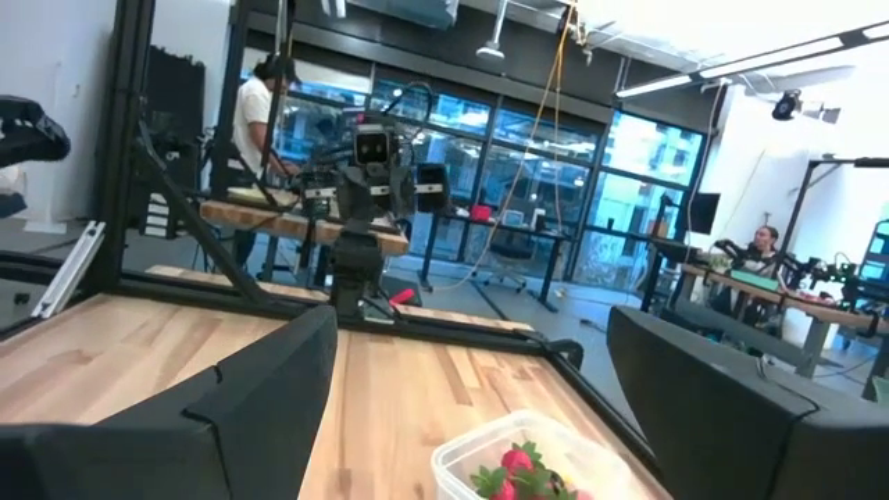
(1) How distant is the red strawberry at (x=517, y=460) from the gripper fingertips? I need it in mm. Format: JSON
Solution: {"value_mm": 372}
